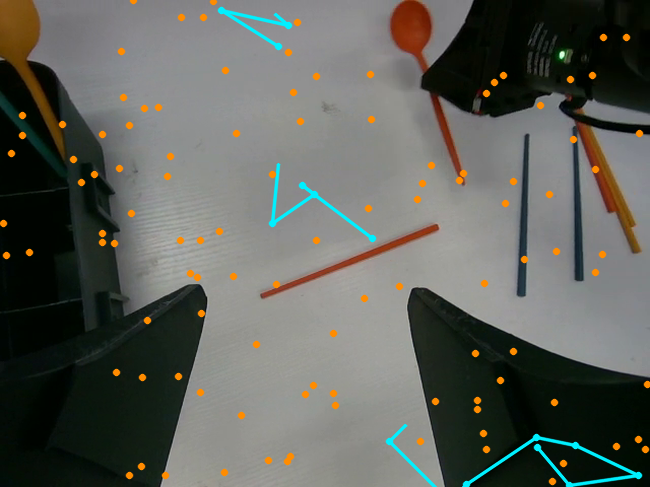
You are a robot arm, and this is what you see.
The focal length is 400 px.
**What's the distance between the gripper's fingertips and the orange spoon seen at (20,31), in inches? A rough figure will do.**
9

